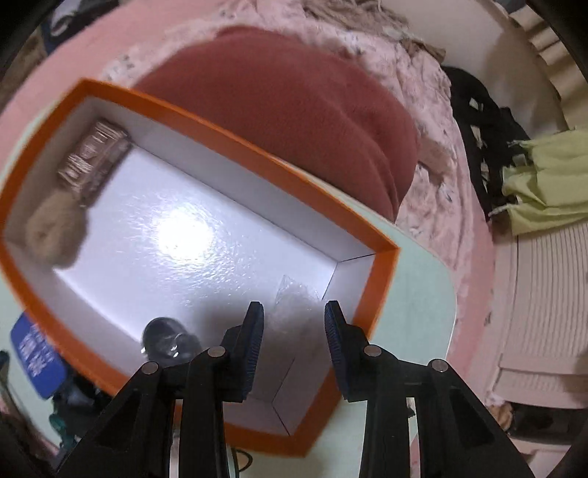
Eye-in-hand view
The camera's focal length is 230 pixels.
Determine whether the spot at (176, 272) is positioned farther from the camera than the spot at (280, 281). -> Nope
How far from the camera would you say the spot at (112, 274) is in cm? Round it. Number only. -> 12
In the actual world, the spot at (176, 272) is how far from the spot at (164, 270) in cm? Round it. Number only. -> 1
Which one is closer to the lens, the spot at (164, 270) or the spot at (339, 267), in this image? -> spot at (164, 270)
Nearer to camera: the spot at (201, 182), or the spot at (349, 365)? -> spot at (349, 365)
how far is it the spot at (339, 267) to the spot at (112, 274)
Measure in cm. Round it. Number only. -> 17
